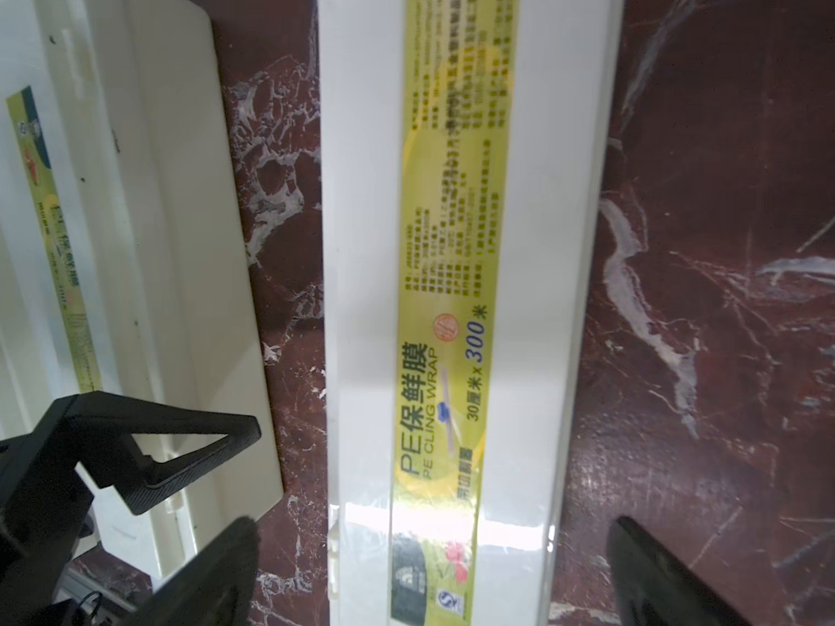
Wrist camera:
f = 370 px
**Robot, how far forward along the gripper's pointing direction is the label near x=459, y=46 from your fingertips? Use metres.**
Roughly 0.054 metres ahead of the tips.

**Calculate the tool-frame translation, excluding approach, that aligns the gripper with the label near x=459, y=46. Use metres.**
Go 0.006 metres right and 0.105 metres up.

